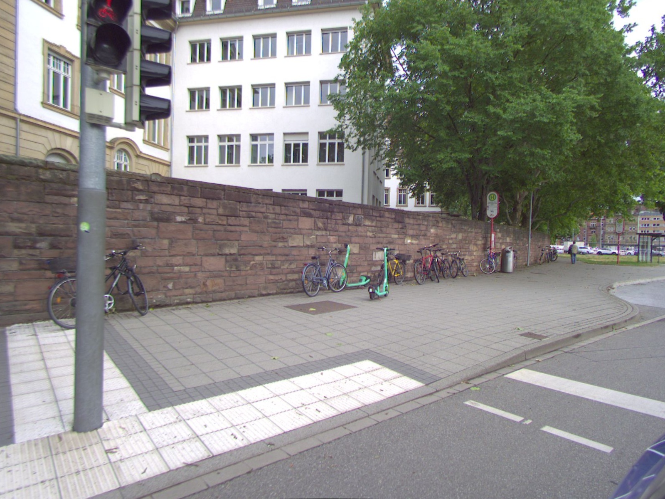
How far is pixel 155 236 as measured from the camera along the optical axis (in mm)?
7171

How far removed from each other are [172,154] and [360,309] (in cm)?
2409

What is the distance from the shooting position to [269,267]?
9089 millimetres

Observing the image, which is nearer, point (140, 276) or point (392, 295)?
point (140, 276)

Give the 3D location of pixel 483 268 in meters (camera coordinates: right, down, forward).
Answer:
(6.46, 0.77, 17.72)

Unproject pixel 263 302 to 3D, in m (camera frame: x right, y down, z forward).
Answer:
(-1.37, 1.01, 8.23)

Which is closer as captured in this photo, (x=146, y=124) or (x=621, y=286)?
(x=146, y=124)

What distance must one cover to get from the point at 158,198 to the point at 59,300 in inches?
85.6

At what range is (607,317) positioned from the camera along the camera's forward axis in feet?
27.2

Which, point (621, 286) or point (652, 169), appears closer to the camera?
point (621, 286)

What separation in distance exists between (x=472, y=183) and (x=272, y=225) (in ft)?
56.5

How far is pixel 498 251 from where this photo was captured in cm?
1884

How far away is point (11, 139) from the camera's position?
1711 cm

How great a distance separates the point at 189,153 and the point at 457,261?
20069mm

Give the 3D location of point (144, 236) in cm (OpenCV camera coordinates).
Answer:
(-321, -22, 701)

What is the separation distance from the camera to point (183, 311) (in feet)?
23.1

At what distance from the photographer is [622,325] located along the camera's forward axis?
813cm

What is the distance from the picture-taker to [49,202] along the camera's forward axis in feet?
19.6

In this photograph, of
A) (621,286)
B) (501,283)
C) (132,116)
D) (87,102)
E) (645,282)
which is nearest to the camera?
(87,102)

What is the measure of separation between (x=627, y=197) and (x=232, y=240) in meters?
34.3

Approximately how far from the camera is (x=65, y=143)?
1986cm

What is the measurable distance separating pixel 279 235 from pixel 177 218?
7.97 ft

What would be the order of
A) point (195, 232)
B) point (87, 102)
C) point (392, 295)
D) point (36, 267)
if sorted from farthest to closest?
point (392, 295) > point (195, 232) > point (36, 267) > point (87, 102)
